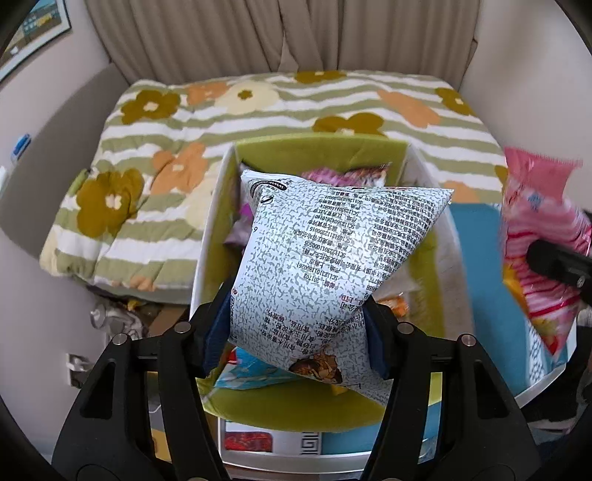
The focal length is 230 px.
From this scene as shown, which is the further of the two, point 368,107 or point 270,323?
point 368,107

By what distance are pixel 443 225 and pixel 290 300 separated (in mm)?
222

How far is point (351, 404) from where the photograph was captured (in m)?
0.158

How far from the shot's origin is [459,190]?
584 mm

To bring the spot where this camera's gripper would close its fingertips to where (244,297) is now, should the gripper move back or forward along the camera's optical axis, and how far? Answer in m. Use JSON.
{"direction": "back", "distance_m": 0.043}

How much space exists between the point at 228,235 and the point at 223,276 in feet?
0.163

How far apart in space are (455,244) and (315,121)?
73.4 centimetres

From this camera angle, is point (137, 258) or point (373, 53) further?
point (373, 53)

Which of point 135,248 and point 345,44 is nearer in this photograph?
point 135,248

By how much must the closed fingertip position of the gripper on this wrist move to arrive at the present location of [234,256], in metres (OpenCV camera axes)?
(-0.077, 0.000, 0.144)

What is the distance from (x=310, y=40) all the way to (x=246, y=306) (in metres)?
1.370

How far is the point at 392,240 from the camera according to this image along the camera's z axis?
7.7 centimetres

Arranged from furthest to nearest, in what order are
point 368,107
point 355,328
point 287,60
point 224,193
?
point 287,60
point 368,107
point 224,193
point 355,328

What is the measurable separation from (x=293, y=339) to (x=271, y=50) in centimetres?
137.2

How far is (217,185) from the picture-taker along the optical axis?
0.249m

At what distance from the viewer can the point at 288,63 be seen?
41.40 inches

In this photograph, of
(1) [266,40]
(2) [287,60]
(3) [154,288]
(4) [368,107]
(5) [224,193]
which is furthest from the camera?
(2) [287,60]

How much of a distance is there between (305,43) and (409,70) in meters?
0.719

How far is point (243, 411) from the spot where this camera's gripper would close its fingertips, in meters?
0.135

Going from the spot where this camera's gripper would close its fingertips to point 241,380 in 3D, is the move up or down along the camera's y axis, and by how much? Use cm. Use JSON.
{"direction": "down", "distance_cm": 11.4}

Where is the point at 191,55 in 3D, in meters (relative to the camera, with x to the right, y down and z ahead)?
(-0.625, -1.024, 0.950)

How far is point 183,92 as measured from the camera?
0.913m

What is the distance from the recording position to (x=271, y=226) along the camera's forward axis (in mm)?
95

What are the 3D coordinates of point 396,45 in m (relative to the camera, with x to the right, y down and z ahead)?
(0.618, -1.132, 0.966)

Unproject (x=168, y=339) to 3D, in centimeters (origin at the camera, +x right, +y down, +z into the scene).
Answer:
(-4.2, 3.7, 6.0)

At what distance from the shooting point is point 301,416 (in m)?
0.149

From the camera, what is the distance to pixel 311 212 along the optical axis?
3.65 inches
